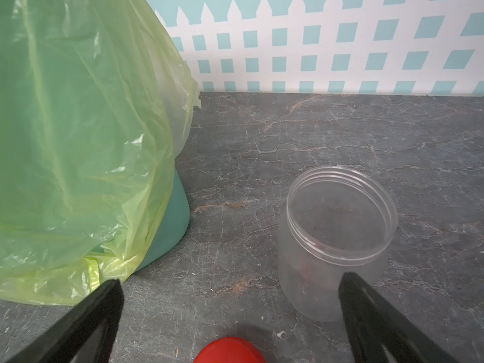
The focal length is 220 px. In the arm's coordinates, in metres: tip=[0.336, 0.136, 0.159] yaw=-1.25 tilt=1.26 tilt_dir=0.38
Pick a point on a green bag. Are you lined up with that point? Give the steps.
Green bag: at (60, 91)
Going straight down, the gripper lands at: (251, 349)
Offset right in the image ≈ -0.068 m
Offset up in the image ≈ 0.063 m
Image right, in the arm's axes = (cos(yaw), sin(yaw)) = (cos(-1.25), sin(-1.25)) = (0.315, -0.949)
Image up, in the arm's axes = (-sin(yaw), cos(yaw)) = (0.949, 0.315)
Move = offset right × image right + offset up × image up = -0.068 × (0.315, -0.949) + 0.063 × (0.949, 0.315) = (0.038, 0.084) m
New position = tip + move = (0.336, 0.136) + (0.038, 0.084) = (0.374, 0.220) m
Length of the move = √(0.038² + 0.084²) = 0.092 m
Lined up (within 0.02 m)? 0.092 ≥ 0.02, so no
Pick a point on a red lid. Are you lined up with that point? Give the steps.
Red lid: at (229, 355)
Going straight down, the gripper lands at: (251, 349)
Offset right in the image ≈ -0.018 m
Offset up in the image ≈ -0.004 m
Image right, in the arm's axes = (cos(yaw), sin(yaw)) = (cos(-1.25), sin(-1.25)) = (0.315, -0.949)
Image up, in the arm's axes = (-sin(yaw), cos(yaw)) = (0.949, 0.315)
Move = offset right × image right + offset up × image up = -0.018 × (0.315, -0.949) + (-0.004) × (0.949, 0.315) = (-0.009, 0.016) m
New position = tip + move = (0.336, 0.136) + (-0.009, 0.016) = (0.327, 0.152) m
Length of the move = √((-0.009)² + 0.016²) = 0.018 m
Lined up (within 0.02 m)? 0.018 < 0.02, so yes
